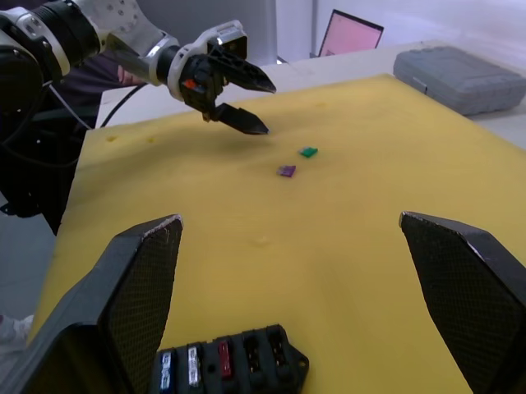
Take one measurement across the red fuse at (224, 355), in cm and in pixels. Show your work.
Real size ~ 2.1 cm
Endpoints: (222, 340), (227, 378)
Size in pixels = sqrt((227 - 222)**2 + (378 - 340)**2) = 38 px
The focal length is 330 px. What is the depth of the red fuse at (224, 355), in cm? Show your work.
Depth = focal length * real size / size in pixels = 330 * 2.1 / 38 = 18.2 cm
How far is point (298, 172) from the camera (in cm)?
37.2
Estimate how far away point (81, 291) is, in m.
0.061
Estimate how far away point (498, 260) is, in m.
0.067
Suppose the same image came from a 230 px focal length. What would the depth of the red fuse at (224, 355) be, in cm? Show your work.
Depth = focal length * real size / size in pixels = 230 * 2.1 / 38 = 12.7 cm
